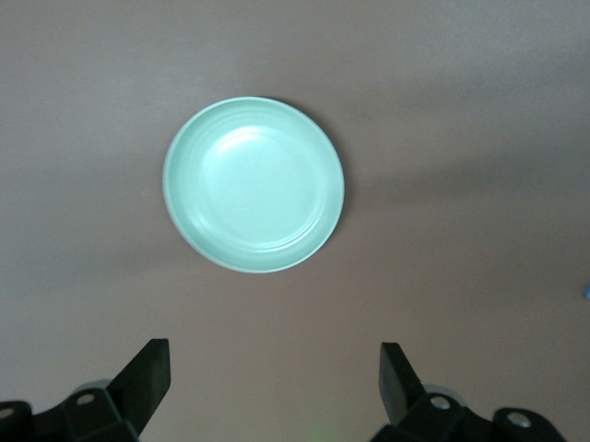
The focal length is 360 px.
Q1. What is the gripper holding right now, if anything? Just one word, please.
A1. Nothing

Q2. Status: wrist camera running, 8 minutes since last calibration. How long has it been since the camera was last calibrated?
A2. 8 minutes

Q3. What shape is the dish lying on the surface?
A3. Round, like a circle

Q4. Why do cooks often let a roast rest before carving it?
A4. Resting helps the meat keep more of its juices when it is cut.

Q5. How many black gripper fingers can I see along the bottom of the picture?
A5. There are two black gripper fingers.

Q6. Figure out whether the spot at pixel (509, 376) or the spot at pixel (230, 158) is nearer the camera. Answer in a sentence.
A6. In the depth comparison of the spot at pixel (230, 158) and the spot at pixel (509, 376), the closer one is the spot at pixel (230, 158).

